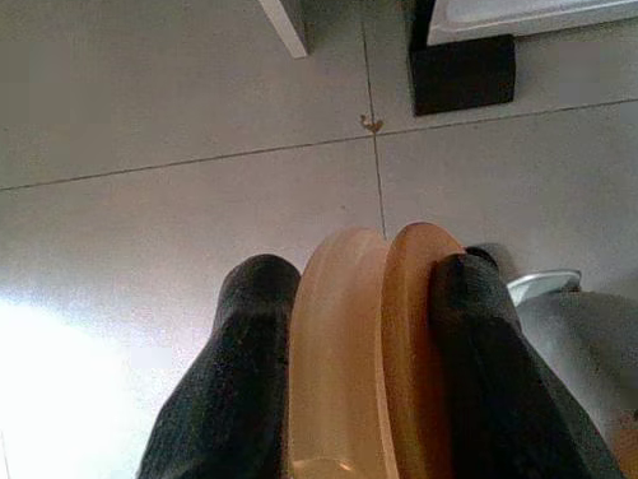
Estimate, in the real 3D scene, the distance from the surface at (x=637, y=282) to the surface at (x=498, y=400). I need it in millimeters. Approx. 643 mm.
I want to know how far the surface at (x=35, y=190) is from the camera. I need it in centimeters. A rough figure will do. Approx. 71 cm.
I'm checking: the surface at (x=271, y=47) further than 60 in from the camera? No.
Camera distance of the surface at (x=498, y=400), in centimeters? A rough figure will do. Approx. 6 cm.
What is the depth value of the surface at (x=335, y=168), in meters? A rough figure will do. Approx. 0.63 m.
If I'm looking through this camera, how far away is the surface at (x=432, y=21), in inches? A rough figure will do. Approx. 20 in.
